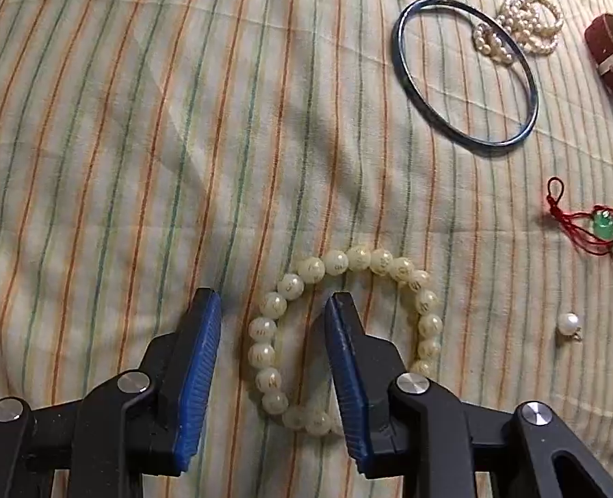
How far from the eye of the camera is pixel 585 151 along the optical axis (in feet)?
0.54

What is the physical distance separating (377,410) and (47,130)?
0.12m

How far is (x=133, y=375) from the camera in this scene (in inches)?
3.04

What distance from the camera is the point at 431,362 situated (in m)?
0.13

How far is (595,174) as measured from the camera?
6.39 inches

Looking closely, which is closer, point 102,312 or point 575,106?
point 102,312

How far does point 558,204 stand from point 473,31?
0.271 ft

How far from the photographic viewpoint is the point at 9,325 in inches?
3.95

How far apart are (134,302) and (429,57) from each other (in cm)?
13.7

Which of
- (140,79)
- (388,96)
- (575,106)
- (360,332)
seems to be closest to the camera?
(360,332)

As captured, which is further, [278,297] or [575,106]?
[575,106]

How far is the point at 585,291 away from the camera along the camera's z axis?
0.15 meters

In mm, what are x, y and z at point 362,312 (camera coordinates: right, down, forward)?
(17, 20, 129)

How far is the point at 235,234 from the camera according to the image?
0.12 meters

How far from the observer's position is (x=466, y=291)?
13.8 cm

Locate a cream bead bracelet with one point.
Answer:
[352,267]

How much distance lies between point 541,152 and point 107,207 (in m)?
0.17

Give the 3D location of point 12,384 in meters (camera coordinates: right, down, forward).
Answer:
(-0.085, 0.043, 0.098)
